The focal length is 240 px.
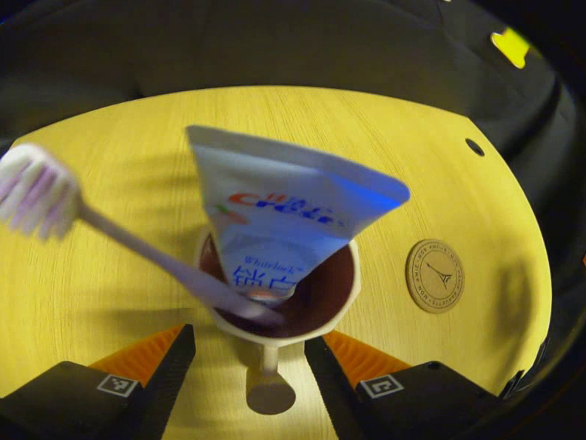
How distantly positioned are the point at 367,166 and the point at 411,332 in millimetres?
220

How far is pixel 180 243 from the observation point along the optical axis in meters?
0.191

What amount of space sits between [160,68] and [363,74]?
320 millimetres

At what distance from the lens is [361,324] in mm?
187

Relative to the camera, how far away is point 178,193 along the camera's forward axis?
0.215m

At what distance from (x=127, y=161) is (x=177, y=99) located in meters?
0.154

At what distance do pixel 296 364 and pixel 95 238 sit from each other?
0.230 metres

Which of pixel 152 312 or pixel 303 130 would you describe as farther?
pixel 303 130

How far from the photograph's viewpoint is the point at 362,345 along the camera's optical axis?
0.368ft

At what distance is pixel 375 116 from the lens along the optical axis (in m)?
0.350

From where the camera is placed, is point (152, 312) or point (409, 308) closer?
point (152, 312)

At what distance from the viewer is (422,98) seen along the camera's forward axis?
1.253ft

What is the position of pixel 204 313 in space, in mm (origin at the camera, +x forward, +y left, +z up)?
(167, 68, -86)

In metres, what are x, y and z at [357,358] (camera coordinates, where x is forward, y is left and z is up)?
(0.098, -0.036, -0.077)

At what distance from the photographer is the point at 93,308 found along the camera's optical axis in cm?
14.0

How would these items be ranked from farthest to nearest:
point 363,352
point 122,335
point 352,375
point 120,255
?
1. point 120,255
2. point 122,335
3. point 363,352
4. point 352,375

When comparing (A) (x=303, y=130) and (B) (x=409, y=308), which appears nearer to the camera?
(B) (x=409, y=308)

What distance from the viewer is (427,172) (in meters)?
0.306

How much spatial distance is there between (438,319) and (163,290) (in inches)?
10.86

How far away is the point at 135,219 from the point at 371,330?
251 mm

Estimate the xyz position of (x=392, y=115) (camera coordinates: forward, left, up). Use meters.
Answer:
(0.365, -0.188, 0.209)

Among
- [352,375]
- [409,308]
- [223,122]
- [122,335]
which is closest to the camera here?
[352,375]

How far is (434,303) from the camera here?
0.678 ft
